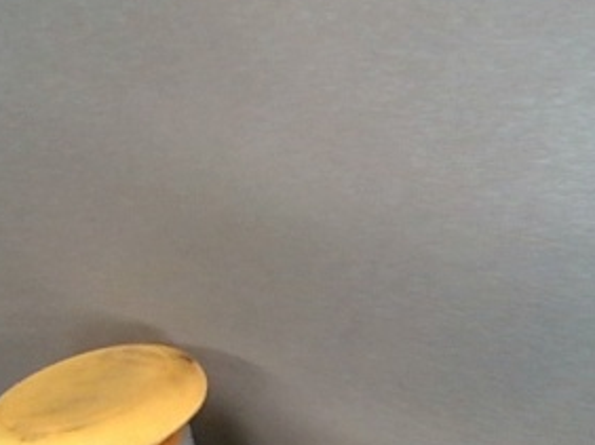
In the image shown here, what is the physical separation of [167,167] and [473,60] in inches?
2.14

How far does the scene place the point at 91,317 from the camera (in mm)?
145

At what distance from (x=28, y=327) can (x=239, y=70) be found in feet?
0.196

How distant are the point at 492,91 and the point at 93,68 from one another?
6.7cm

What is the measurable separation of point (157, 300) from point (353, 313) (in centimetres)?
3.5

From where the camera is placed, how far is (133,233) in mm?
142

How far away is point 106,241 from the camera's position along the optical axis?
0.142 metres

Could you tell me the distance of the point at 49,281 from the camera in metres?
0.143

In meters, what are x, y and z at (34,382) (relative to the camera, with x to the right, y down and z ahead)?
(-0.044, 0.027, 0.131)

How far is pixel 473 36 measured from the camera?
5.51 inches

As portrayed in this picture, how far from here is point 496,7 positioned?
13.9 cm

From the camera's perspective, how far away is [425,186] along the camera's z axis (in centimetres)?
14.4

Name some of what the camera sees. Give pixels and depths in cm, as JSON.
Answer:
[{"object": "orange-yellow-capped button", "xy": [93, 420], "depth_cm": 11.9}]

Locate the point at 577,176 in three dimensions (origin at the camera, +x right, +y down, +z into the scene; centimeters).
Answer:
(4.7, -0.8, 14.5)

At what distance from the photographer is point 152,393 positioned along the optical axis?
0.126 m
